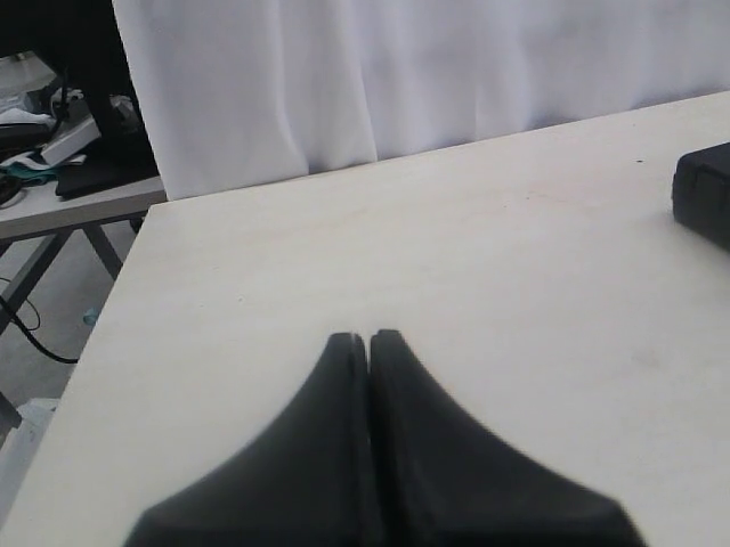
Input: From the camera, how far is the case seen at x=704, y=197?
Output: The depth is 44.3 cm.
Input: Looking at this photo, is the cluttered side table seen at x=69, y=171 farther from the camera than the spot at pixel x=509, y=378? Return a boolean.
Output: true
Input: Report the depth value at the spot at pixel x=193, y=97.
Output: 63.1 cm from the camera.
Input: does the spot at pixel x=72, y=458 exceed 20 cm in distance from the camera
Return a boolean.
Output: true
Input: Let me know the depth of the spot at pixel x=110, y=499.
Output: Looks like 33.3 cm.
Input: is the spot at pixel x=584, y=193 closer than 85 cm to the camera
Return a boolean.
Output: true
